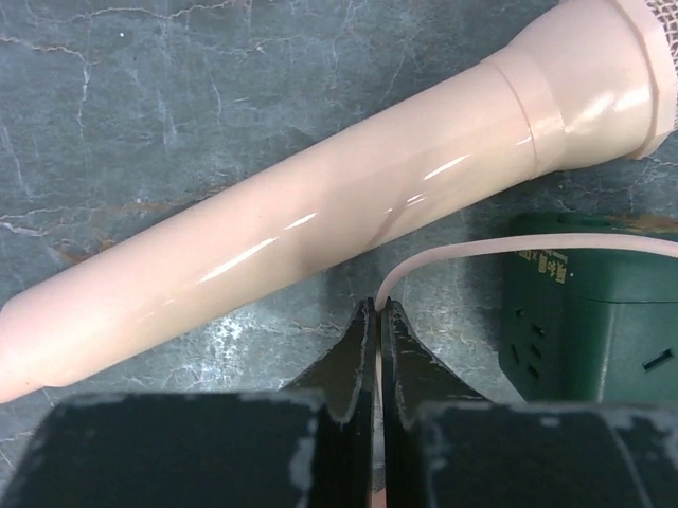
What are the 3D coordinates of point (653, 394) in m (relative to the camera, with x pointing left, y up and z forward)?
(-0.078, -0.035, 0.105)

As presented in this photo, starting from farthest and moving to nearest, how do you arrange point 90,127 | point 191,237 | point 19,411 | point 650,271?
point 19,411
point 90,127
point 191,237
point 650,271

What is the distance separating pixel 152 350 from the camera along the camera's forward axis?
16.6 cm

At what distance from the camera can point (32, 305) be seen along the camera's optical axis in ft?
0.441

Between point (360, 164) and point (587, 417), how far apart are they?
9.5 cm

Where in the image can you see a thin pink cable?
(566, 243)

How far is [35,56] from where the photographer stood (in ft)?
0.479

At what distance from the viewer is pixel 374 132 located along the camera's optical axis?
0.119 m

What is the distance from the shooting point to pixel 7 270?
0.160 meters

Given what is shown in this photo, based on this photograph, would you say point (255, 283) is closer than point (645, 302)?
No

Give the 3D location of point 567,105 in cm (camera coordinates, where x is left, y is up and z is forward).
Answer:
(-5.6, 3.6, 10.7)

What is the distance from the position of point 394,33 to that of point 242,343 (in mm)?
115

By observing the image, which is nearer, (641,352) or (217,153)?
(641,352)

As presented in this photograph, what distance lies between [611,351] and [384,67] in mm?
106

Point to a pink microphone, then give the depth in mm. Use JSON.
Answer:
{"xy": [354, 212], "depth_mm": 122}

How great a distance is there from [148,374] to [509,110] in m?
0.145

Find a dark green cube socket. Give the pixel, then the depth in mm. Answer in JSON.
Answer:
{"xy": [650, 307], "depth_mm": 100}

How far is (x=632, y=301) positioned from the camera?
0.329 feet

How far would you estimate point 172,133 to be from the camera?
5.91 inches

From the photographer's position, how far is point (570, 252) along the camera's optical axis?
10.9cm
